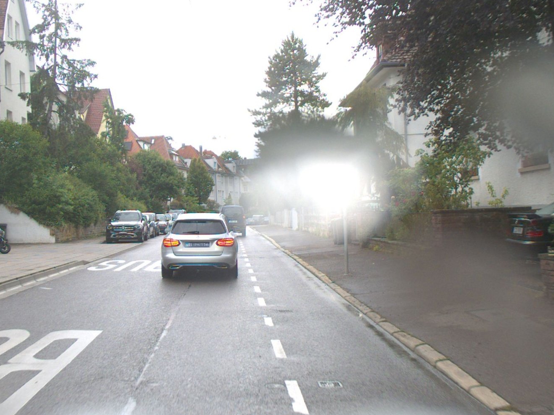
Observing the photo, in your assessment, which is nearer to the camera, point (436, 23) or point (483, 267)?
point (436, 23)

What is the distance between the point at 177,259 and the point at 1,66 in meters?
31.9

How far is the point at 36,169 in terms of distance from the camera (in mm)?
32672

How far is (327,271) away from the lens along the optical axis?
15464mm

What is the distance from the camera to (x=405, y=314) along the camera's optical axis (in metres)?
9.44

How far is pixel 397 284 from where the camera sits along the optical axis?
1226 centimetres

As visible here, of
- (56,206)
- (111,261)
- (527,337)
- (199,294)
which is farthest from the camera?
(56,206)

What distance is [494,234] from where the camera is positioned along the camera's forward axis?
13.9m

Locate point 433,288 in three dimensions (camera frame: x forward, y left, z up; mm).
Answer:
(11327, -2564, -1262)

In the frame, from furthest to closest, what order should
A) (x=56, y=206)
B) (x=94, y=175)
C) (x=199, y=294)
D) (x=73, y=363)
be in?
(x=94, y=175)
(x=56, y=206)
(x=199, y=294)
(x=73, y=363)

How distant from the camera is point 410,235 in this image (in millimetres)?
18198

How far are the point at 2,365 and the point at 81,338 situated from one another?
4.80 feet

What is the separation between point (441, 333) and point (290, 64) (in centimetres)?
5652

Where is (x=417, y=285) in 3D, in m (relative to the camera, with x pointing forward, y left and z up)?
(11.88, -2.42, -1.28)

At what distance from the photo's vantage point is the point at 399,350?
746cm

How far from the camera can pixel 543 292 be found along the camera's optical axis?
9754 mm

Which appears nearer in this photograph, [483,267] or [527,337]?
[527,337]

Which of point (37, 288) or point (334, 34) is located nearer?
point (334, 34)

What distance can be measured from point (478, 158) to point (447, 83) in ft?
26.2

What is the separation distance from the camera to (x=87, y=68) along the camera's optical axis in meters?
41.4

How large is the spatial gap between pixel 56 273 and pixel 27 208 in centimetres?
1845

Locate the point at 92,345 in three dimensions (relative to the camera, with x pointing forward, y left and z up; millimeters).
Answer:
(7548, 2074, -1480)

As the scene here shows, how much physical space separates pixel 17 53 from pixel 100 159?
9057 mm
